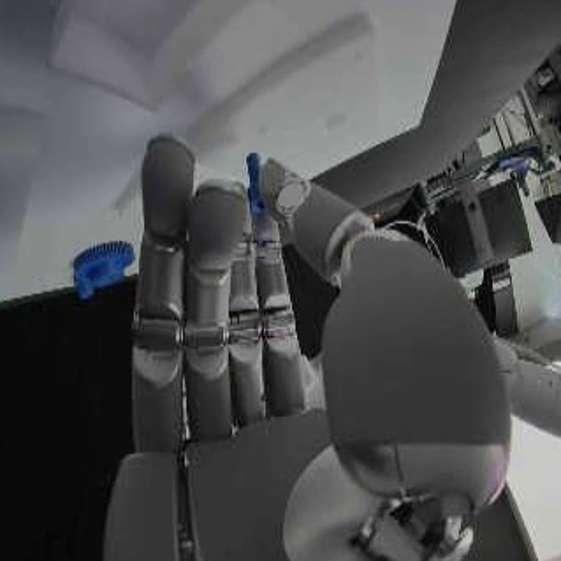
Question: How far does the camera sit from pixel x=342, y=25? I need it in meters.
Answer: 0.080 meters

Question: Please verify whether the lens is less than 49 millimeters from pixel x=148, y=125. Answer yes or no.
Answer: no

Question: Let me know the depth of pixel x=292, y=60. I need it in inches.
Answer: 3.7 inches

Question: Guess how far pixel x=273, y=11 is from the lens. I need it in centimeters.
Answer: 6.7 centimeters

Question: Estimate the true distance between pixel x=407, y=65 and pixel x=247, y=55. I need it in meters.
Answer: 0.104 meters

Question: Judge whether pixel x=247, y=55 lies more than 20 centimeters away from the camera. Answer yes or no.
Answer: no

